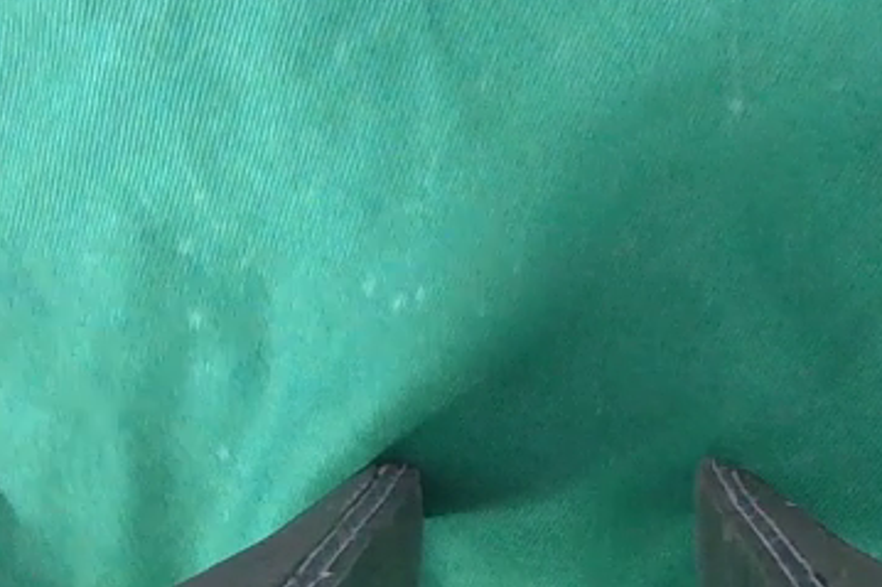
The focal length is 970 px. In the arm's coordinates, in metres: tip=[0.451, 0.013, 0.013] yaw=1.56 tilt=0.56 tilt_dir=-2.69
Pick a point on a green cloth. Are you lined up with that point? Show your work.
Green cloth: at (544, 133)
Spot straight below the gripper: (538, 474)
Offset right in the image ~ 0.001 m
Offset up in the image ~ 0.052 m
Image right, in the arm's axes = (cos(yaw), sin(yaw)) = (cos(1.56), sin(1.56)) = (0.011, 1.000)
Image up, in the arm's axes = (-sin(yaw), cos(yaw)) = (-1.000, 0.011)
Move = offset right * image right + offset up * image up = 0.001 * (0.011, 1.000) + 0.052 * (-1.000, 0.011) = (-0.052, 0.002) m
Goal = tip + move = (0.451, 0.013) + (-0.052, 0.002) = (0.399, 0.015) m
Length of the move = sqrt((-0.052)**2 + 0.002**2) = 0.052 m
Lined up (within 0.02 m)? 0.052 >= 0.02, so no
